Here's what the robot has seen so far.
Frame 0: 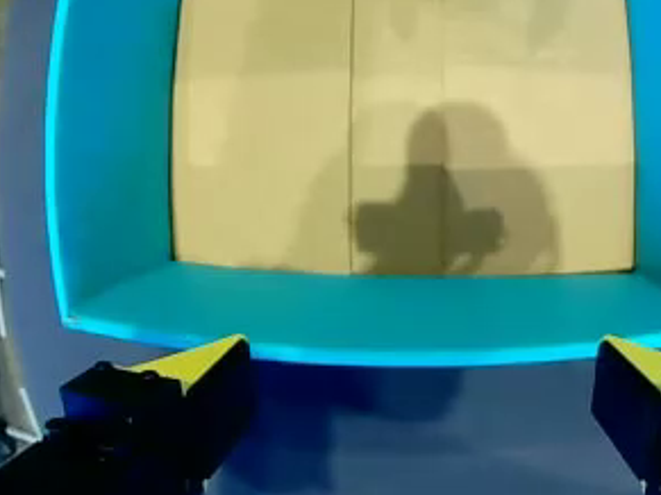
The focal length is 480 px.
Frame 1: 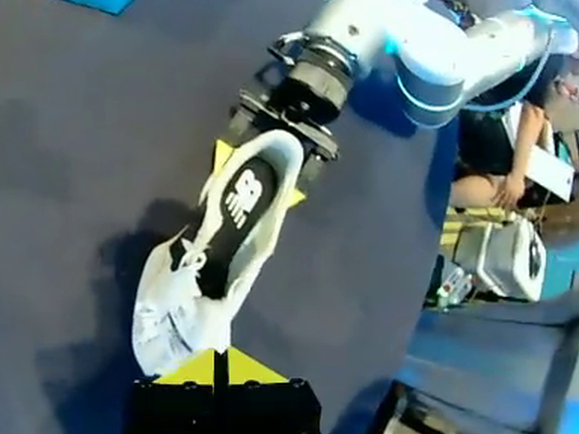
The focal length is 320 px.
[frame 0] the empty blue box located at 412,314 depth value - 26.5 cm
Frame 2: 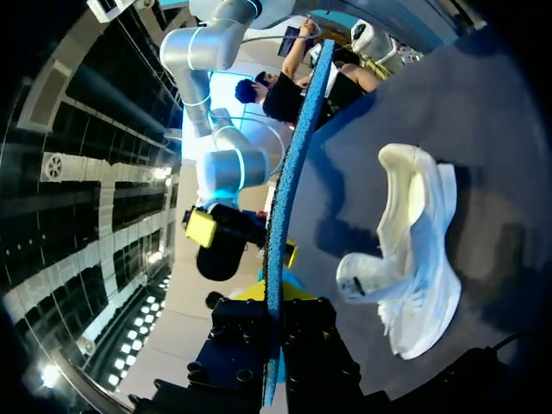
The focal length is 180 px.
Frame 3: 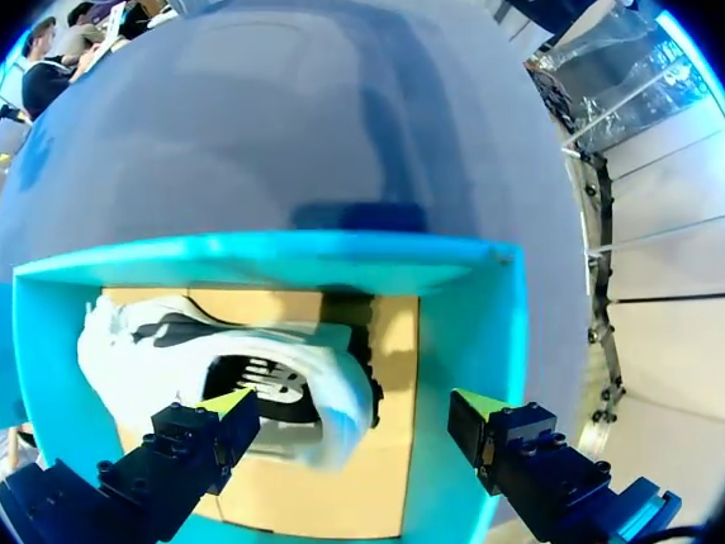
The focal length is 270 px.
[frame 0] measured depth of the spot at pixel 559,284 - 29.8 cm
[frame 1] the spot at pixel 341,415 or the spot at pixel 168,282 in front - The spot at pixel 168,282
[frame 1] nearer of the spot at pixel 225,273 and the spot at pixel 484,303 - The spot at pixel 225,273
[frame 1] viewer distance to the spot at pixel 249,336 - 37.7 cm
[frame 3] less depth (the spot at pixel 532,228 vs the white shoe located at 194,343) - The white shoe located at 194,343
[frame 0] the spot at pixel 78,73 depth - 24.5 cm
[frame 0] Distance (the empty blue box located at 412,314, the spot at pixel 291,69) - 19.5 cm
